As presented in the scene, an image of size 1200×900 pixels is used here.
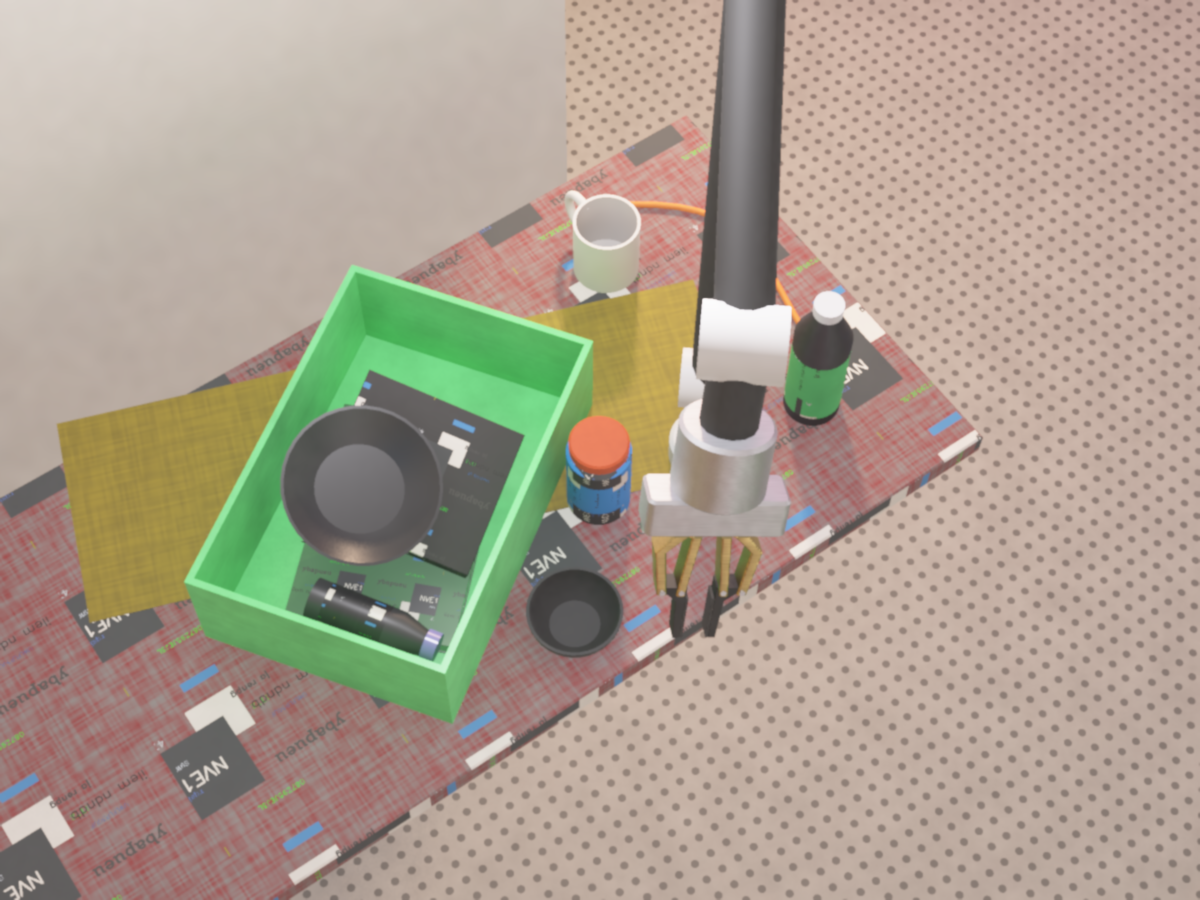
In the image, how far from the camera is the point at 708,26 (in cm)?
346.0

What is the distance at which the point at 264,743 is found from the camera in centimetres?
190.3

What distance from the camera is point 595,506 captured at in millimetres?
1979

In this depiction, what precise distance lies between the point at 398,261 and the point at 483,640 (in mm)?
845

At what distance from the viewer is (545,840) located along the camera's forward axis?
8.982 feet

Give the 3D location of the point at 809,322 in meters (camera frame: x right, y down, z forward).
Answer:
(0.204, -0.124, 1.960)

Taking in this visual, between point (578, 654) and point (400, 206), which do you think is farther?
point (400, 206)

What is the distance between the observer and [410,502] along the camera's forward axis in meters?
1.94

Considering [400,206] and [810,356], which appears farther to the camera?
[400,206]

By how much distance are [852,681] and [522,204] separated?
819 millimetres

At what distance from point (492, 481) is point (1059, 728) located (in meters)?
1.20

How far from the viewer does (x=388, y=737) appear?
6.255 ft

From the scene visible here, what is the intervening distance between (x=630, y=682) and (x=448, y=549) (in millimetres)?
961

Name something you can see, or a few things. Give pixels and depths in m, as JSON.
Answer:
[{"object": "bowl", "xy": [574, 612], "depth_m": 1.968}, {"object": "mug", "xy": [604, 241], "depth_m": 2.189}]

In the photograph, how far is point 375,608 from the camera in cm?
190.0

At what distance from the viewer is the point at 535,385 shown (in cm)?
208.8

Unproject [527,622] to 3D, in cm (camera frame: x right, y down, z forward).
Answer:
(-7.0, 16.6, 192.9)

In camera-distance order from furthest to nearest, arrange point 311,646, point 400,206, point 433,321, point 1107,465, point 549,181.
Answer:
point 1107,465
point 549,181
point 400,206
point 433,321
point 311,646
